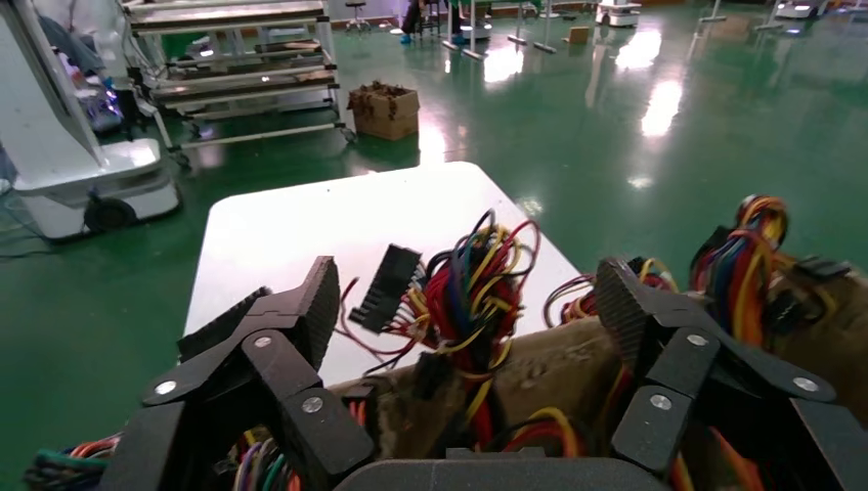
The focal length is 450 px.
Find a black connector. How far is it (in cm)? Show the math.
Location: (399, 268)
Edge pixels: (365, 328), (411, 251)
Size in pixels = √((411 - 365)² + (328 - 251)²) = 90 px
Actual size ≈ 5.0 cm
Distance = focal length · actual size / size in pixels = 450 · 5.0 / 90 = 25.0 cm
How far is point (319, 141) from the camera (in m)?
2.995
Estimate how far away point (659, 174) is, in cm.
252.5
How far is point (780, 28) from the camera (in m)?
5.709
